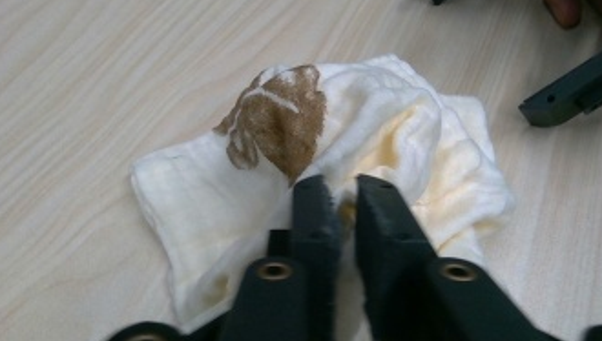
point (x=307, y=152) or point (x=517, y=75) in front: point (x=307, y=152)
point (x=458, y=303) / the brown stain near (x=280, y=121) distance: 8.4 centimetres
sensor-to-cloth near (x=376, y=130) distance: 12.9 centimetres
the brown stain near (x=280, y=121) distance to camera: 13.0 centimetres
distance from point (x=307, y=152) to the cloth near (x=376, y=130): 2.4 centimetres
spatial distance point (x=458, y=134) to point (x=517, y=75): 7.3 centimetres
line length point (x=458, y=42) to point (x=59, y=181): 20.2 centimetres
